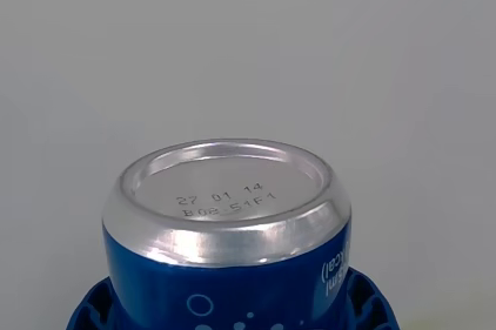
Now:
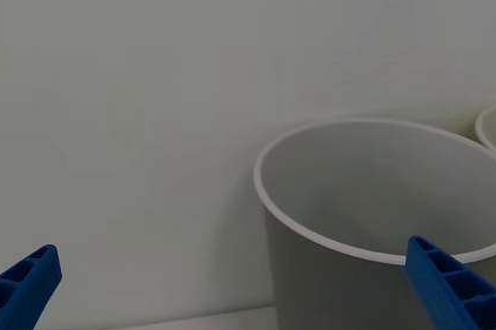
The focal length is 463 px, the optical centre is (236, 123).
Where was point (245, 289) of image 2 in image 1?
out of view
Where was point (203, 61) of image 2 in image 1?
out of view
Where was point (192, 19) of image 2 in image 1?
out of view
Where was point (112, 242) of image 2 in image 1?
out of view
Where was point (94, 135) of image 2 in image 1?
out of view
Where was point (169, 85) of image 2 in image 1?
out of view
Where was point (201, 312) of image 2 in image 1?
out of view
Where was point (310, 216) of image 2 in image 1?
out of view
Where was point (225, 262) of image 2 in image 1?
out of view
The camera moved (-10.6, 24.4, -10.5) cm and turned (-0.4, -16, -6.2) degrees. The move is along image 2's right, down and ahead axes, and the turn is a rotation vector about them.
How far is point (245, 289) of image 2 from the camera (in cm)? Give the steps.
In image 1: out of view, so can't triangulate
Depth by eye ≈ 52.4 cm
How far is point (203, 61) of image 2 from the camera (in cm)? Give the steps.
In image 1: out of view, so can't triangulate
Depth by eye ≈ 40.6 cm
